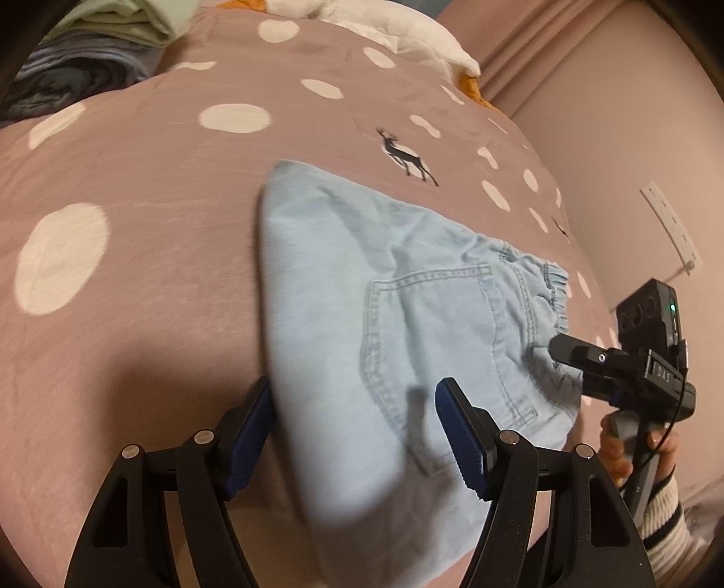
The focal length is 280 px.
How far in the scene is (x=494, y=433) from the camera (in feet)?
0.250

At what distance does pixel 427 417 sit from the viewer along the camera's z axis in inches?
4.52

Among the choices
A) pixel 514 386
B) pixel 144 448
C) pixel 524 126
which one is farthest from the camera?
pixel 524 126

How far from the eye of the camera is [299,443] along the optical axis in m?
0.092

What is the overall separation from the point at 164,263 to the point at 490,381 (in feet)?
0.608

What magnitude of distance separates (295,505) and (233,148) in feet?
0.733

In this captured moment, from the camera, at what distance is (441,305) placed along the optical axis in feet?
0.471

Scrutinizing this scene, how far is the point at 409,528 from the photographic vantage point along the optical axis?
0.087 meters

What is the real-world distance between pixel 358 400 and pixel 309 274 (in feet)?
0.182

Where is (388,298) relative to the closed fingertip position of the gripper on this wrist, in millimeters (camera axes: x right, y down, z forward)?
(14, -40, 3)

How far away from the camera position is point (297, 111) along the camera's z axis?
232 millimetres

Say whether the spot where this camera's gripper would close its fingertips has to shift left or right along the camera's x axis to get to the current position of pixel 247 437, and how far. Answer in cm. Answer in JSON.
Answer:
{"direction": "left", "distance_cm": 3.6}

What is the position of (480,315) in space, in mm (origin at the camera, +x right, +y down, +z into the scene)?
(71, 4, 154)

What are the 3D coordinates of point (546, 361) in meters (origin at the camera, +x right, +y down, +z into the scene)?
(0.131, 0.036, 0.163)

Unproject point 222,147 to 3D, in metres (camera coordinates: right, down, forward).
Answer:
(-0.102, -0.120, 0.161)

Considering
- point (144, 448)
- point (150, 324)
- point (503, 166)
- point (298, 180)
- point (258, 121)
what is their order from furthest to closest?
1. point (503, 166)
2. point (258, 121)
3. point (298, 180)
4. point (150, 324)
5. point (144, 448)

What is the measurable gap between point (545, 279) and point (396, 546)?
0.691ft

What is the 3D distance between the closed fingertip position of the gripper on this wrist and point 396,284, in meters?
0.052

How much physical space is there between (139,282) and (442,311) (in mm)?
151

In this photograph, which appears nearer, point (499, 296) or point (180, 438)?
point (180, 438)

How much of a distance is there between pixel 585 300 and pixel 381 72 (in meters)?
0.587

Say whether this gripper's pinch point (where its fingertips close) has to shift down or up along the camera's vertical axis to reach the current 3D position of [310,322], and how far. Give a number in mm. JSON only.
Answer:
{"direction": "up", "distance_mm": 30}

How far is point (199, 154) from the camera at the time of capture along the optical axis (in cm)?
14.9

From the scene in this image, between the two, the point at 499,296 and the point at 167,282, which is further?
the point at 499,296

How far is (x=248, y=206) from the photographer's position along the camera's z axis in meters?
0.148

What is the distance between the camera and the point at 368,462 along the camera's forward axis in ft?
0.306

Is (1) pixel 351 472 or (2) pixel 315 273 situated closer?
(1) pixel 351 472
